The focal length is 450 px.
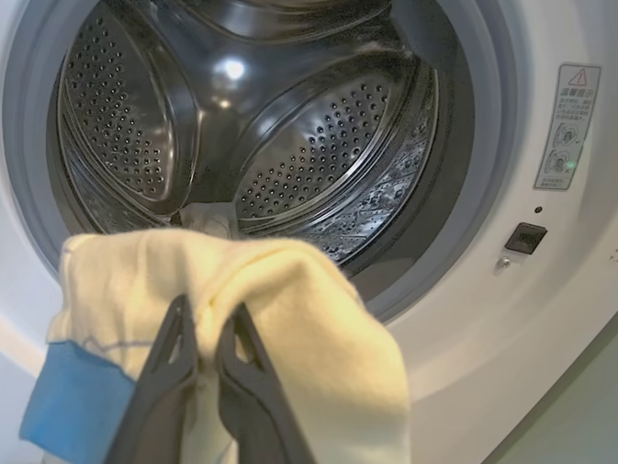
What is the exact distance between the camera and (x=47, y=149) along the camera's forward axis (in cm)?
28.2

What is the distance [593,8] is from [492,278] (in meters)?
0.192

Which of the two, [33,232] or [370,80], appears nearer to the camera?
[33,232]

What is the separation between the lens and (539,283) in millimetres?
385

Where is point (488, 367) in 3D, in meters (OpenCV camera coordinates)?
(0.147, 0.114, 0.410)

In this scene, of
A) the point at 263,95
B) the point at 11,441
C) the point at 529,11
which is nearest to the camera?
the point at 529,11

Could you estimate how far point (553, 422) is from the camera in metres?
0.467

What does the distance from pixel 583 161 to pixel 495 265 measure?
0.092m

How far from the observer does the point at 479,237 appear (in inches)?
14.36

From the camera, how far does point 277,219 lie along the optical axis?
725 millimetres

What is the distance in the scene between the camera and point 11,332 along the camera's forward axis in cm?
33.1

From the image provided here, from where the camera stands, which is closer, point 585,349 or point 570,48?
point 570,48

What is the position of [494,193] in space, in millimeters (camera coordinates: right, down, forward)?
(127, -27, 346)

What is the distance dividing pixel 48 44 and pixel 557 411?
517mm

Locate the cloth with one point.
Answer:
[322, 362]

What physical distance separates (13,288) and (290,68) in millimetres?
452

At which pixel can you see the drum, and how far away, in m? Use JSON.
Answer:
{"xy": [267, 105], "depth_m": 0.642}

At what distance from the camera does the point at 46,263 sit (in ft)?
1.035

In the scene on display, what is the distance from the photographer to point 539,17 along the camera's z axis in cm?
28.8
